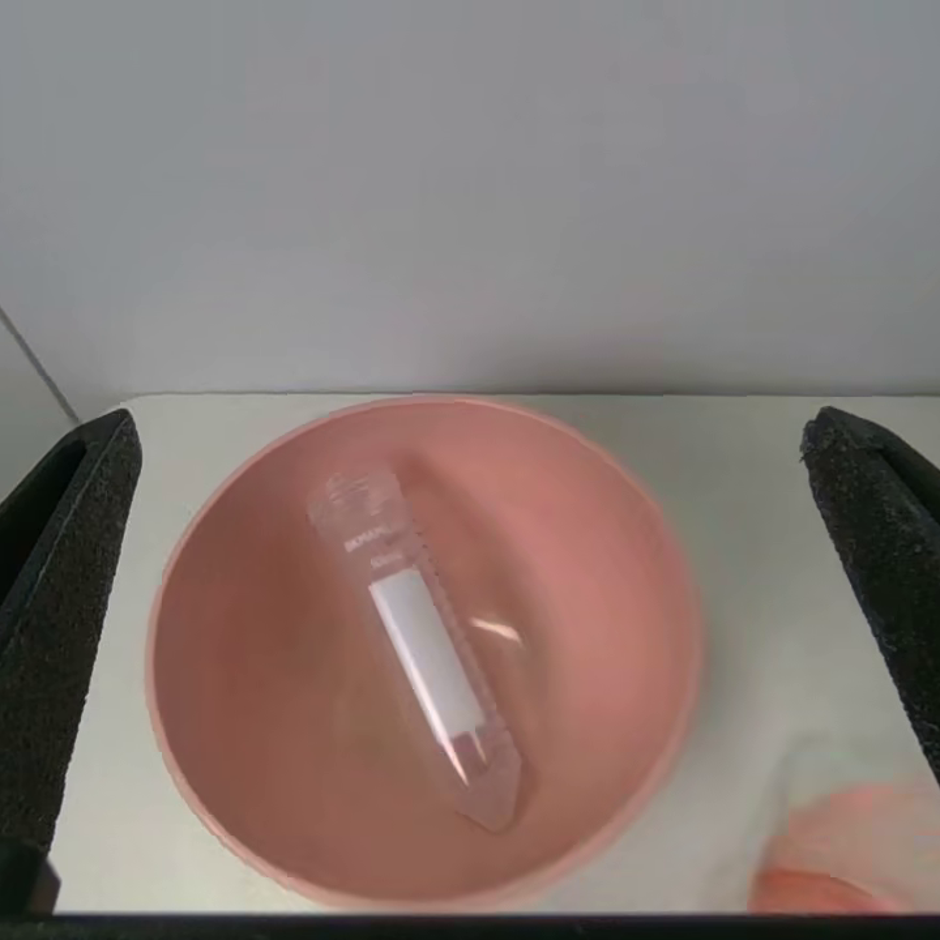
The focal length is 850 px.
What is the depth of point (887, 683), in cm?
27.5
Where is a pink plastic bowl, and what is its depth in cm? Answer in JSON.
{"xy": [287, 742], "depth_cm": 26.7}
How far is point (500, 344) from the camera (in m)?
0.341
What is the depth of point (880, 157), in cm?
25.9
